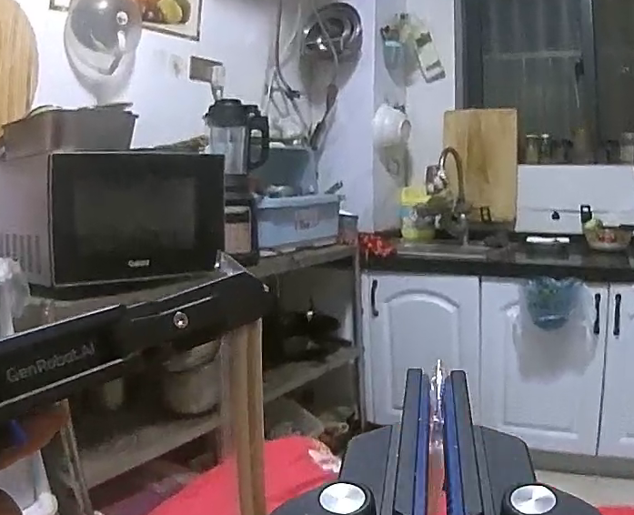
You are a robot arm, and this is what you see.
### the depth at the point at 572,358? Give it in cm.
About 158.0 centimetres.

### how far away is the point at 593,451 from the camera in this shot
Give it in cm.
About 158.2 centimetres.

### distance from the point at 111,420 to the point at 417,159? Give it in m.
About 1.663 metres.

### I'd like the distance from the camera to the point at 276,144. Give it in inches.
About 72.1 inches.

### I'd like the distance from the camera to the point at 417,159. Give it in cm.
About 237.3 centimetres.

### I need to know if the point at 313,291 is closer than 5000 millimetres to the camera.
Yes.

